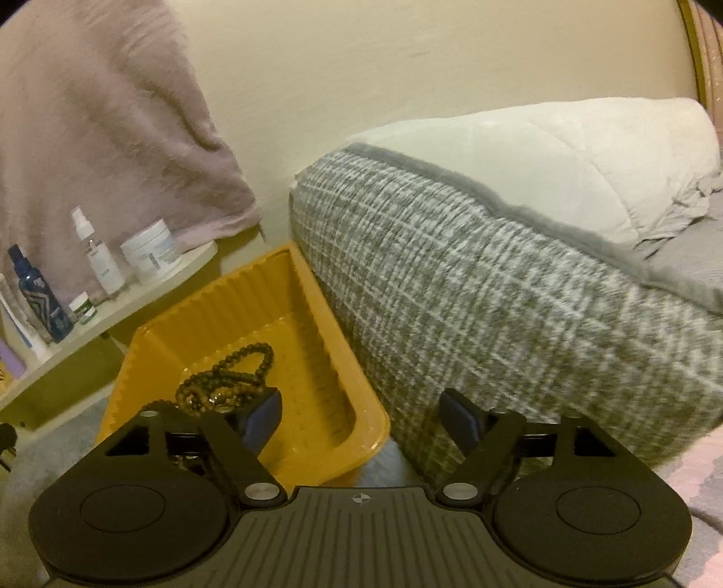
- What's the range from the camera to the point at [379, 392]? I need it in centimeters.
- 20.7 cm
- closer one? the point at [439, 77] / the point at [466, 139]
- the point at [466, 139]
- How far from the camera would you say the point at [153, 114] is? I need it in centimeters.
- 28.2 cm
- Need depth of the point at [310, 416] from the camera. I need it in centimeters.
- 22.8 cm
